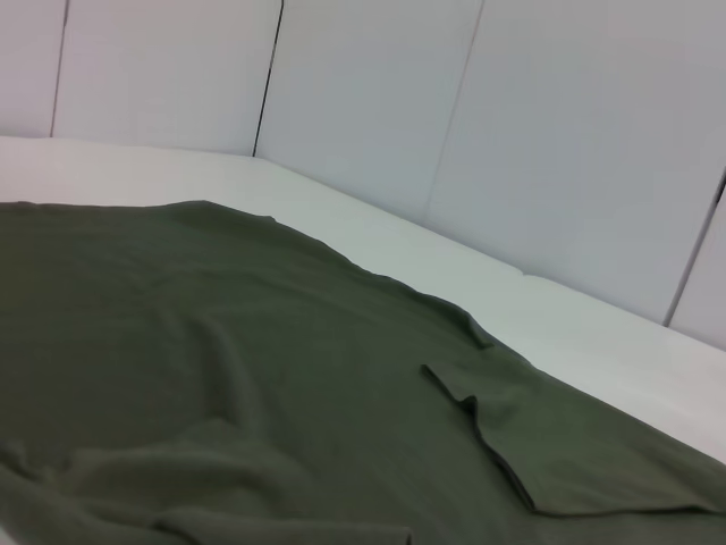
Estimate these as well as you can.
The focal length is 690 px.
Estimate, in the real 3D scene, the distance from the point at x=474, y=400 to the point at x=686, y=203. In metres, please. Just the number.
0.508
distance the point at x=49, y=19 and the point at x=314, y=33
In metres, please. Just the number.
0.427
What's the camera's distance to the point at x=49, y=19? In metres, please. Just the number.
0.937
